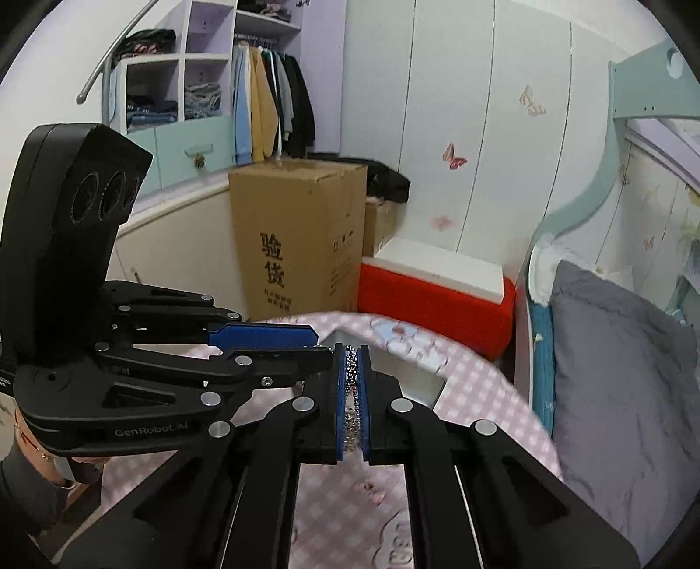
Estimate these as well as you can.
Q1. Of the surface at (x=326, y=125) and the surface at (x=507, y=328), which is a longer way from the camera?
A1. surface at (x=326, y=125)

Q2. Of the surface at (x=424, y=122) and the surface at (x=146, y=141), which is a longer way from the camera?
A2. surface at (x=424, y=122)

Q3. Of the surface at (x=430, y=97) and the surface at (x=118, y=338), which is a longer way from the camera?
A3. surface at (x=430, y=97)

